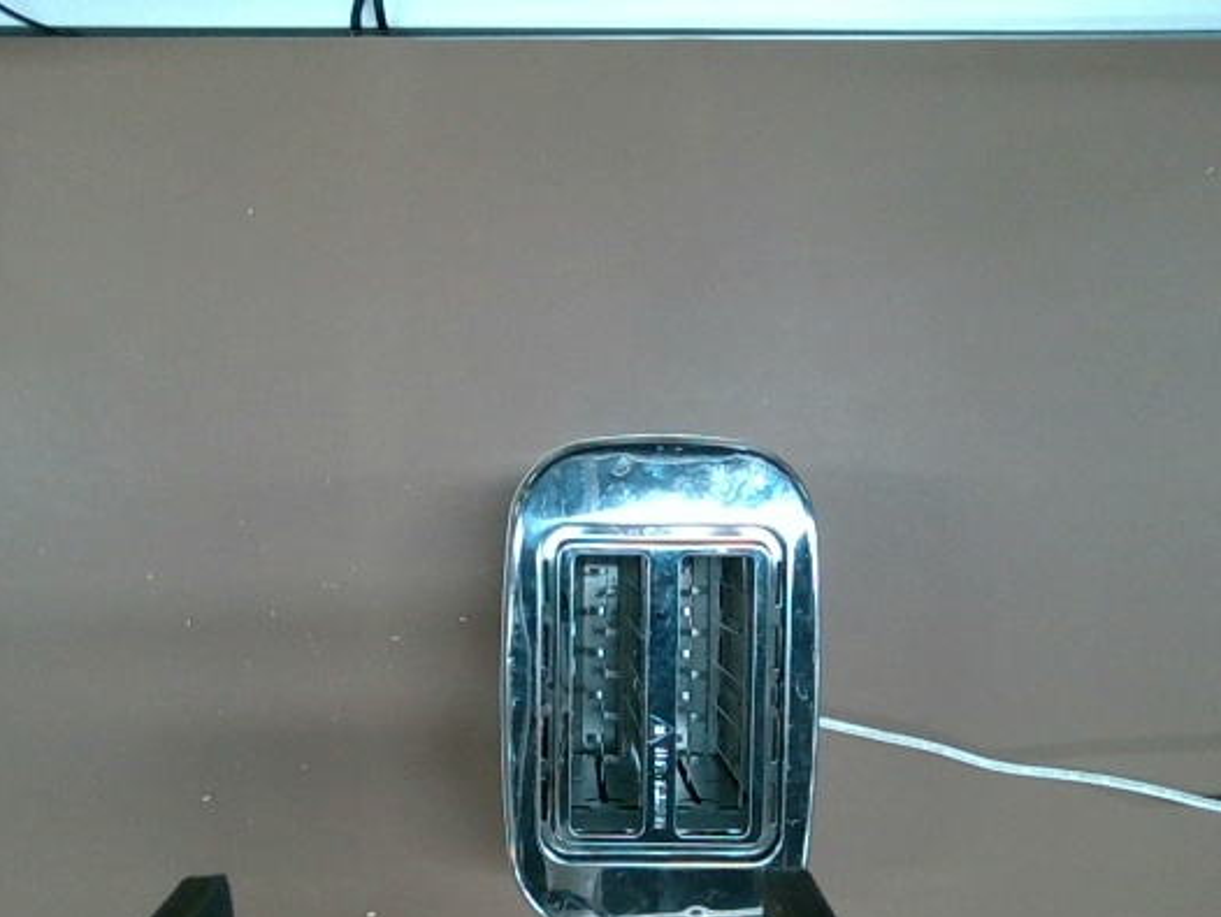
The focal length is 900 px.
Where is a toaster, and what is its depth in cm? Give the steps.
Position in the image: (662, 686)
Edge pixels: (502, 690), (815, 690)
Size in pixels = 815 - 502 = 313 px
Actual size ≈ 15.5 cm
Distance = focal length * actual size / size in pixels = 900 * 15.5 / 313 = 44.6 cm
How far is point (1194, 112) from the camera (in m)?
0.597
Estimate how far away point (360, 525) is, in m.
0.614
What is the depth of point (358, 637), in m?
0.617
